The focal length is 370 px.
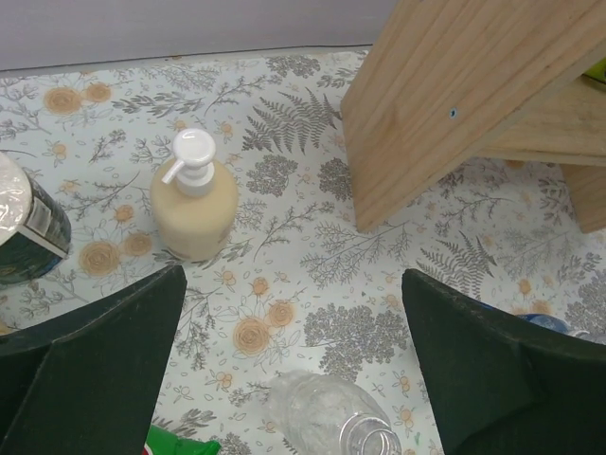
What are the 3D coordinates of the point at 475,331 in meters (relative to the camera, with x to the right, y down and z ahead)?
(0.045, 0.025, 0.091)

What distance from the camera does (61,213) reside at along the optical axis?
0.368 m

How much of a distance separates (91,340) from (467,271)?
504 mm

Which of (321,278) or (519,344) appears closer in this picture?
(519,344)

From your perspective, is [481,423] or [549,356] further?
[481,423]

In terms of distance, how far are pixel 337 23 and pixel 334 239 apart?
1.072 feet

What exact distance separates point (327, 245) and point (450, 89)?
0.228 m

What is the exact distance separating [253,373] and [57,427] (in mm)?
338

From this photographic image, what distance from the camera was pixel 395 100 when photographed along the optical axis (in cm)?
38.6

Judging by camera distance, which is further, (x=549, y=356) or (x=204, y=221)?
(x=204, y=221)

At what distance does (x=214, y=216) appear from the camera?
319mm

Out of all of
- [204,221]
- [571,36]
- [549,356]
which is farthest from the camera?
[204,221]

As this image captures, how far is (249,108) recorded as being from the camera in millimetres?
501

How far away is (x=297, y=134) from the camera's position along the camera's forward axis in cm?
50.7

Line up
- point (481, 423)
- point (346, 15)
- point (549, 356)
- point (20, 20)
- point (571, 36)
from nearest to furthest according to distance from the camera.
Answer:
point (549, 356)
point (481, 423)
point (571, 36)
point (20, 20)
point (346, 15)

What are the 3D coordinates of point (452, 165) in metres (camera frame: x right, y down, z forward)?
(0.133, -0.056, 0.314)

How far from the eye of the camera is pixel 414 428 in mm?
418

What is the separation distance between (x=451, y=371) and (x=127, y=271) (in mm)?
368

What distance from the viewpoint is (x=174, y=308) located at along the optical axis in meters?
0.139

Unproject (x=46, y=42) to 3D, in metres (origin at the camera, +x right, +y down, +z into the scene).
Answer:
(-0.294, -0.223, 0.433)

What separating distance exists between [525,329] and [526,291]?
51.8cm

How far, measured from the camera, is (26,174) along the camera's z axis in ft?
1.005

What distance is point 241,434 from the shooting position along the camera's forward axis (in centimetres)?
37.4
